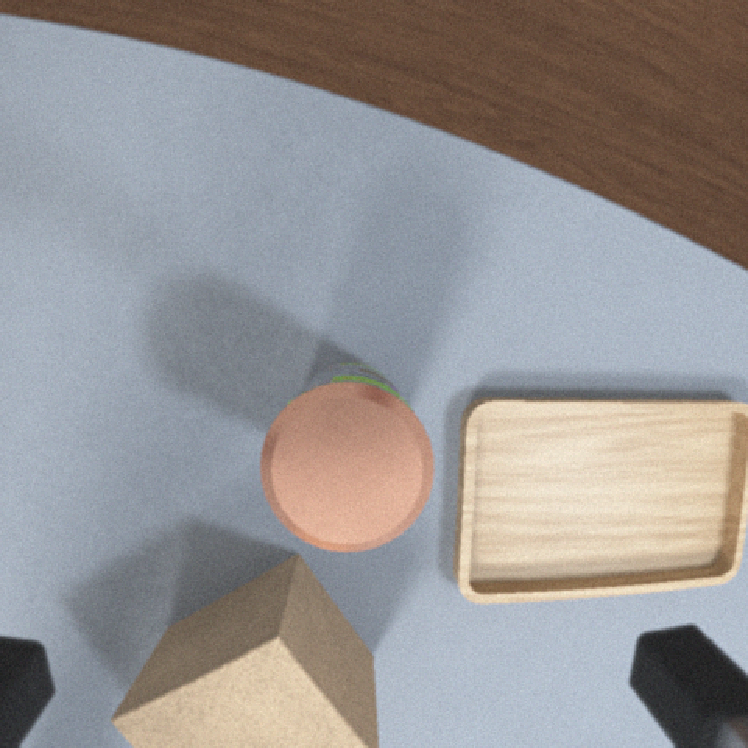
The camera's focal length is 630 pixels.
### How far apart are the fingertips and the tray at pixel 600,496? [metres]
0.277 metres

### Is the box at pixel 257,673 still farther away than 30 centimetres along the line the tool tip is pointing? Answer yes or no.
no

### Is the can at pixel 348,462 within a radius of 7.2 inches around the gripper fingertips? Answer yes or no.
yes

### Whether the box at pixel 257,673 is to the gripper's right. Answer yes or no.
no

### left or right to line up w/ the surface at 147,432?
left

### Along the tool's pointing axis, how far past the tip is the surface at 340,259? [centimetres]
24.6 centimetres

